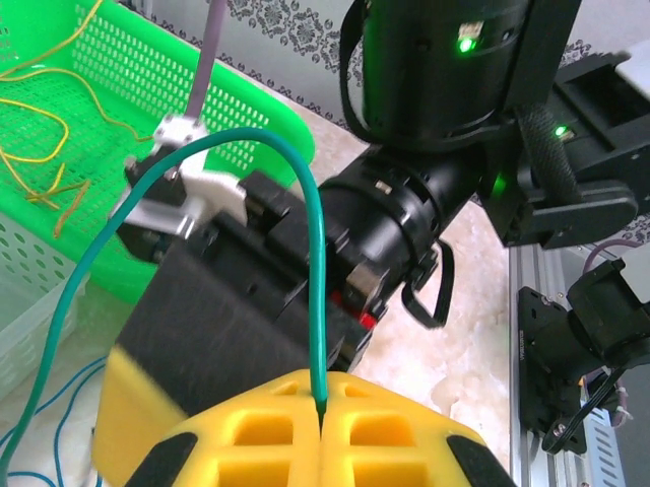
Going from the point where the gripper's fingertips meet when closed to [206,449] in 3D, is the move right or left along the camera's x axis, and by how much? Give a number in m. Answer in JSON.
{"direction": "left", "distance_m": 0.018}

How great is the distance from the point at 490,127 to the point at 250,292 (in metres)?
0.111

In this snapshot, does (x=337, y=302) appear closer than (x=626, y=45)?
Yes

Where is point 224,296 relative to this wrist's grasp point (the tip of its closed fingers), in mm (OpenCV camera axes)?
(-28, -20, 22)

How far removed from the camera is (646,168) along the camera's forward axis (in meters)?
0.169

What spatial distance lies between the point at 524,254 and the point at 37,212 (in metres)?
0.591

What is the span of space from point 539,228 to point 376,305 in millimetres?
89

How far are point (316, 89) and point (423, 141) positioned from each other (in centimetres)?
58.1

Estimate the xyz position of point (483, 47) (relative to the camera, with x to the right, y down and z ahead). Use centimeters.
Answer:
(5.2, -6.3, 12.5)

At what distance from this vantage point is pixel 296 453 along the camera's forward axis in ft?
0.193

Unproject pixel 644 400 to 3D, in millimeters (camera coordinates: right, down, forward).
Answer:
(400, 188, 485)

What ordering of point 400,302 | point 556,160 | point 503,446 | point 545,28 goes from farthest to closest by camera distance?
point 400,302 > point 503,446 > point 556,160 > point 545,28

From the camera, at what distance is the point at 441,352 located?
1.362 ft

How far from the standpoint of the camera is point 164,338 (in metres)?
0.111

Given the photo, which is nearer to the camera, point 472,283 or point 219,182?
point 219,182

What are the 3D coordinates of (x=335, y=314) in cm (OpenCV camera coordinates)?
(0.5, 2.1, 12.5)

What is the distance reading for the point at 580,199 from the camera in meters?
0.164

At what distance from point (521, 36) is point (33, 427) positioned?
33.5 cm

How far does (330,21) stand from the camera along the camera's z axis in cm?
60.9

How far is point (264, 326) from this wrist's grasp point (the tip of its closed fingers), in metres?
0.027

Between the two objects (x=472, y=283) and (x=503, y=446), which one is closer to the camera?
(x=503, y=446)

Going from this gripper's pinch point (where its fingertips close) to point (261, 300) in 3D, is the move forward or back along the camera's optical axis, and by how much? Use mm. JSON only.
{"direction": "forward", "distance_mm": 29}

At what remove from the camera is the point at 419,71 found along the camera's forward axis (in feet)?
0.436

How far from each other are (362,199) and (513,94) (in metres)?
0.069

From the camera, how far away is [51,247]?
24.9 centimetres

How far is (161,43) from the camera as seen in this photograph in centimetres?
41.5

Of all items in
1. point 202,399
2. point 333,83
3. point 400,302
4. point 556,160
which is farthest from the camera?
point 333,83
